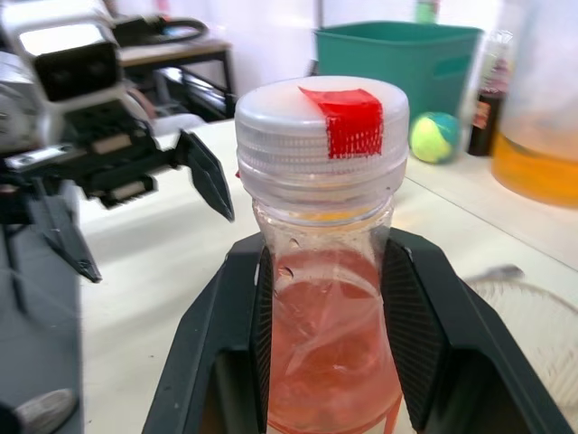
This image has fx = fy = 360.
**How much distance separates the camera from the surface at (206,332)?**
6.1 centimetres

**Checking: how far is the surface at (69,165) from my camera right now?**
19.3 centimetres

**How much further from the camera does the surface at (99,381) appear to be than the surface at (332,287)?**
15.2 centimetres

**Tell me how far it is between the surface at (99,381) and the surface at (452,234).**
33.7 centimetres

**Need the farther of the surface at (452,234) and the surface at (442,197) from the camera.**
the surface at (442,197)

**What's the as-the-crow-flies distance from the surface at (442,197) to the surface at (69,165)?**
38.5 centimetres

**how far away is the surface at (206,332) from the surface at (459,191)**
43.7 centimetres

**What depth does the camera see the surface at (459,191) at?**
43.3 centimetres

